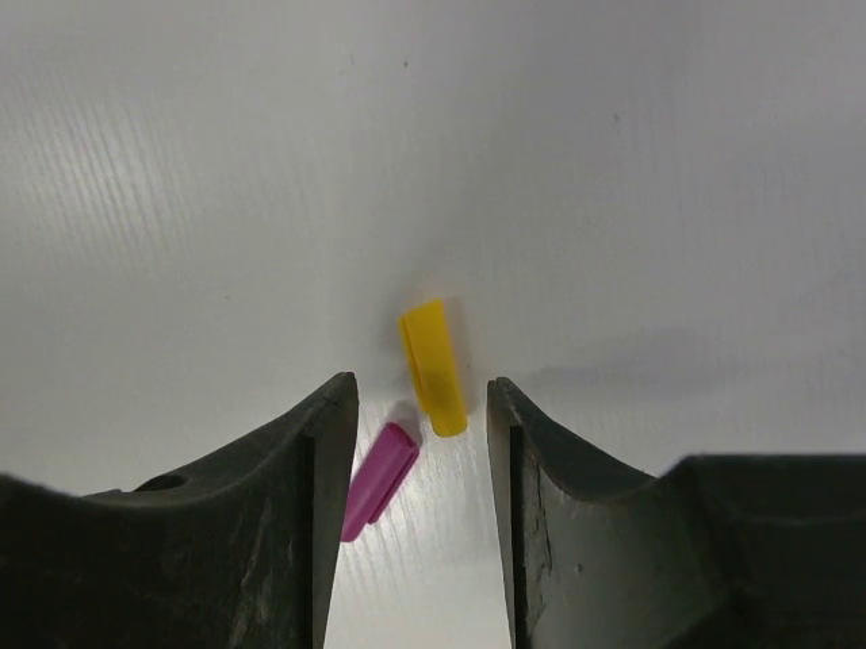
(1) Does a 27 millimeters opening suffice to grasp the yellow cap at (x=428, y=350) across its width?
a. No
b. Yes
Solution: b
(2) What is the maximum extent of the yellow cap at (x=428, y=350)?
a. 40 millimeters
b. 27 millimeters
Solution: a
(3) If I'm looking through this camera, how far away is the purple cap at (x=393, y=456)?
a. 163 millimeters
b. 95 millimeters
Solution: a
